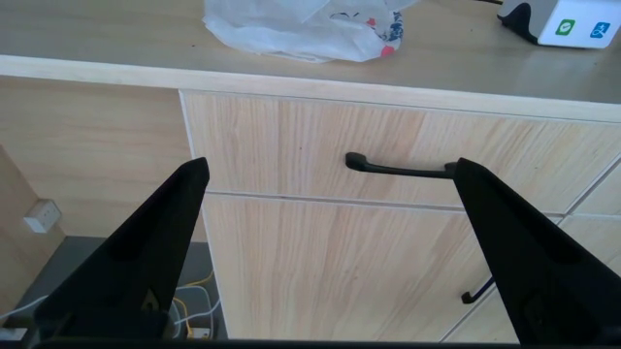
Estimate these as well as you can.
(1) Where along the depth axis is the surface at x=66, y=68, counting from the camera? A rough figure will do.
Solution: 0.25 m
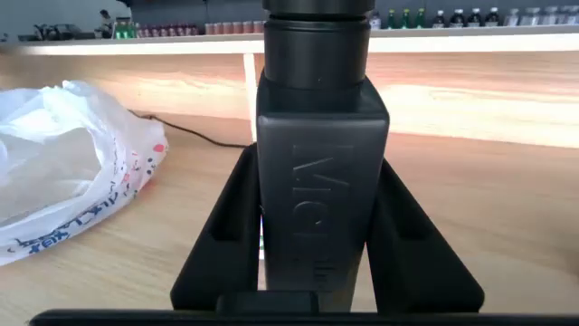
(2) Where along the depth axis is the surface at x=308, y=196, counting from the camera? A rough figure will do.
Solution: 0.09 m
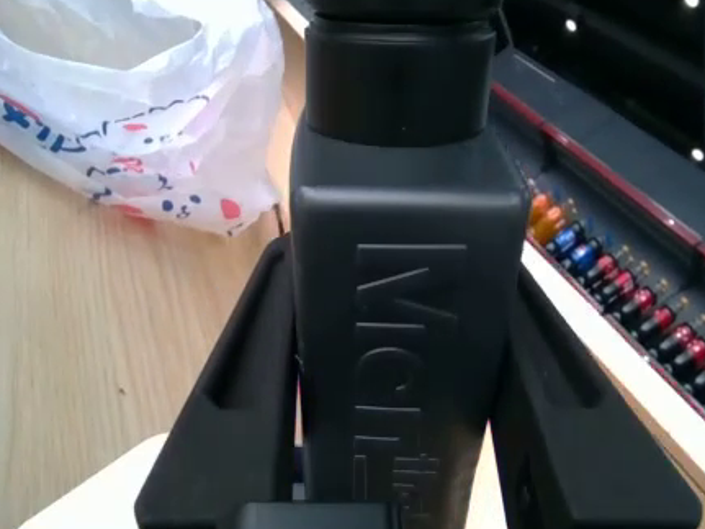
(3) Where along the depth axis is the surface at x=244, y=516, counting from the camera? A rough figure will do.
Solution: 0.06 m
